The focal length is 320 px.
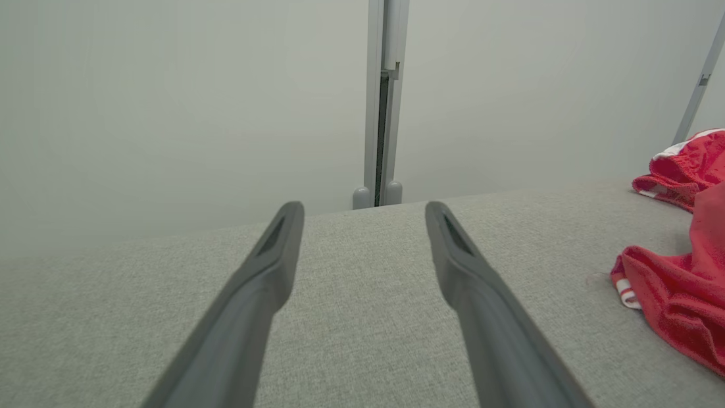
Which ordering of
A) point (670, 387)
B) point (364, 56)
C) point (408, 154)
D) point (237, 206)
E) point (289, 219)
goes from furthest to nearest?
point (408, 154), point (237, 206), point (364, 56), point (670, 387), point (289, 219)

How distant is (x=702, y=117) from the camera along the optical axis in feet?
3.06

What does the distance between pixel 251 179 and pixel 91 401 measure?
49.8cm

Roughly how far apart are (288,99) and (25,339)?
19.01 inches

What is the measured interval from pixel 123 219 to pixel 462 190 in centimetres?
74.6

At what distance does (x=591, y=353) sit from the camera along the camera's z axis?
20.0 cm

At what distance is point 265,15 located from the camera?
1.706ft

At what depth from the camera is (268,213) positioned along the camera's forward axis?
27.04 inches

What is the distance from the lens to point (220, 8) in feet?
1.63

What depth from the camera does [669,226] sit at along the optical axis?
1.123ft

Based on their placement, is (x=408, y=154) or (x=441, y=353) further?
(x=408, y=154)

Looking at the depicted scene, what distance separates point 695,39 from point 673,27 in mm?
112

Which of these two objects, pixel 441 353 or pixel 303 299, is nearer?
pixel 441 353

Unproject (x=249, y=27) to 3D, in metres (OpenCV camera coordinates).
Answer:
(-0.190, -0.295, 0.522)

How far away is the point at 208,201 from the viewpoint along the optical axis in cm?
64.0

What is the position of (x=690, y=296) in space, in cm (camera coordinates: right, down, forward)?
(22.3, 6.4, 20.5)

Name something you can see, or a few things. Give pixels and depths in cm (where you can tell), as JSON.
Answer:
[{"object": "garment", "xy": [724, 284]}, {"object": "metal post", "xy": [383, 86], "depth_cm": 65.8}]

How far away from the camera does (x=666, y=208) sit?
1.273 feet
